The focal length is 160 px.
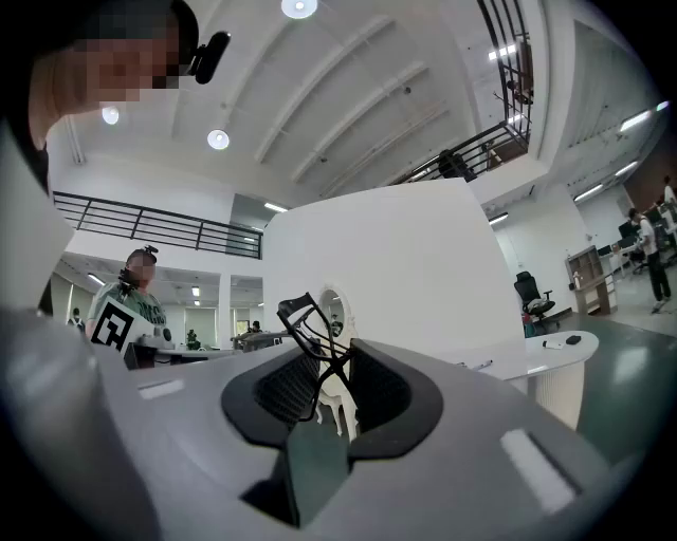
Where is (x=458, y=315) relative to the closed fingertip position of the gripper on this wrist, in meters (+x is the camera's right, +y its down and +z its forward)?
(0.864, 0.299, 0.846)

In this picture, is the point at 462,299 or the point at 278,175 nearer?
the point at 462,299

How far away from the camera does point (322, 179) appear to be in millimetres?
5553

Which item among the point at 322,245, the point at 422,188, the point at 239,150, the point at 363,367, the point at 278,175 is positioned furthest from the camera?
the point at 278,175

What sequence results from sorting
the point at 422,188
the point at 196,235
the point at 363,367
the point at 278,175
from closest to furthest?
the point at 363,367
the point at 422,188
the point at 196,235
the point at 278,175

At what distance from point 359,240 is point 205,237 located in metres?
3.528

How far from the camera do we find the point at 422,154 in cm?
438.6

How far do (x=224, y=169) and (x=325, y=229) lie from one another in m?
4.316

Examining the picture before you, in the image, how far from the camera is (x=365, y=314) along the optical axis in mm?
1521

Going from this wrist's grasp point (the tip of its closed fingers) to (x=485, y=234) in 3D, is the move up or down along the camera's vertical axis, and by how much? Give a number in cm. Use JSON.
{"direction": "up", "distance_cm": 27.9}

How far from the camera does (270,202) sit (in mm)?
4722

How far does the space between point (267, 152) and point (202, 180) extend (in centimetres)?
213.2

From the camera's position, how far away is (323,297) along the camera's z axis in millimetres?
1937

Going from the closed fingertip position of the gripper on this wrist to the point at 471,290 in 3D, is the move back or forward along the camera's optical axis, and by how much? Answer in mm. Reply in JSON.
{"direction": "forward", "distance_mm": 809}

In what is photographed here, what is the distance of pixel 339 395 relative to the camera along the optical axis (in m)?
1.085

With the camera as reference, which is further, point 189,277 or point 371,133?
point 371,133

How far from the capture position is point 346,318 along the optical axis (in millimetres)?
1628

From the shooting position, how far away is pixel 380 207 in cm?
153.5

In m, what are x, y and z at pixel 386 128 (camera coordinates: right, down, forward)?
(1.412, -4.019, 3.689)

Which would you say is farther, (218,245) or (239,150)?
(239,150)

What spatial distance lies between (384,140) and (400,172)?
4.973ft

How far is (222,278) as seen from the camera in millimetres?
2979

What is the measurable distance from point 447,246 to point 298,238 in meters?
2.146

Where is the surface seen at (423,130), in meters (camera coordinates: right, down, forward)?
(2.538, -4.036, 3.546)

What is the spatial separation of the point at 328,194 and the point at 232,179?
3482 millimetres

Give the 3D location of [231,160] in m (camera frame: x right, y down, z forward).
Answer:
(-3.315, -3.293, 3.859)

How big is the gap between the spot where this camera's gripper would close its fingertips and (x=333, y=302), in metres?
1.816
